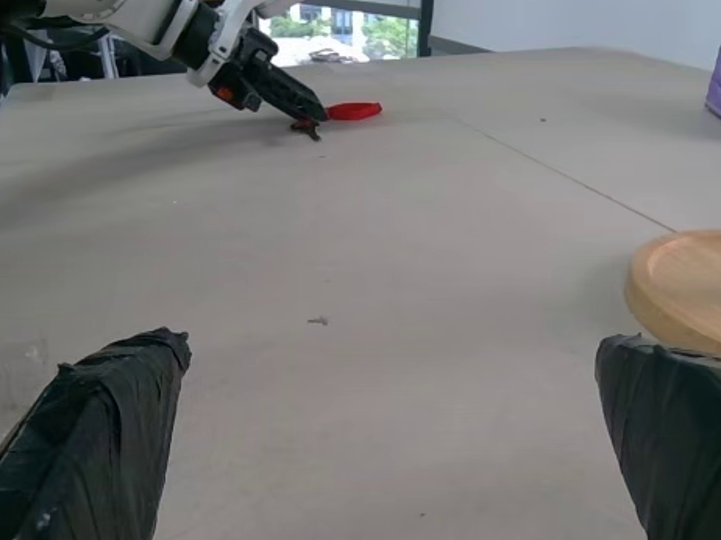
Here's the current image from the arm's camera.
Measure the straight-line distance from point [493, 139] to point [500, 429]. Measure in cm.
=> Measured in 3D, the distance from point [493, 139] to point [500, 429] is 32 cm.
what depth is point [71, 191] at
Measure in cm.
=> Point [71, 191] appears at a camera distance of 38 cm.
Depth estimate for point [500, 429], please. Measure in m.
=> The distance between the lens and point [500, 429] is 0.20 m.
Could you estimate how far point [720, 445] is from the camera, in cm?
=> From the lens, point [720, 445] is about 7 cm away.
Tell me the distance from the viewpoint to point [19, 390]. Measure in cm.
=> The camera is separated from point [19, 390] by 22 cm.
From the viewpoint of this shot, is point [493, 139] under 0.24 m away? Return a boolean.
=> False
